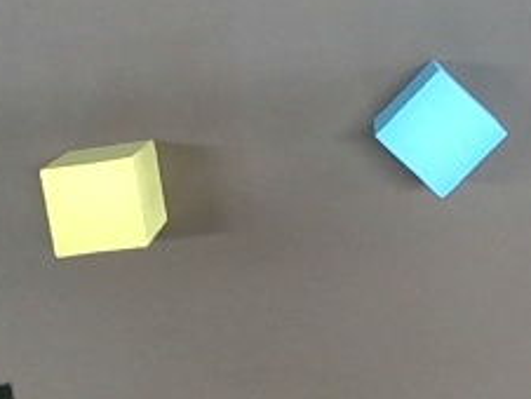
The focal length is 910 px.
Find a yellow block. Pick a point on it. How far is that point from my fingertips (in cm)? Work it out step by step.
Where the fingertips would meet: pixel (286, 397), depth ≈ 16.4 cm
Yellow block: pixel (102, 193), depth ≈ 58.7 cm
Forward = object depth - fingertip depth = 58.7 - 16.4 = 42.3 cm
Right of the fingertips ≈ -14.7 cm
Down from the fingertips ≈ 2.2 cm
Straight-line distance = √(forward² + right² + down²) = √(42.3² + (-14.7)² + 2.2²) = 44.8 cm
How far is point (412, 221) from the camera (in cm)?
64.3
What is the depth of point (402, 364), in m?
0.66
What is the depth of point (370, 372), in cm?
65.8
